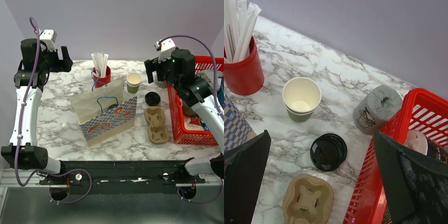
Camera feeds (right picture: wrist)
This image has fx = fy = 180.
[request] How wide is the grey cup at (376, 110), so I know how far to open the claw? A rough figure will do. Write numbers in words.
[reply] eight centimetres
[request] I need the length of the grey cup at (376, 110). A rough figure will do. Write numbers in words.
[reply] fifteen centimetres
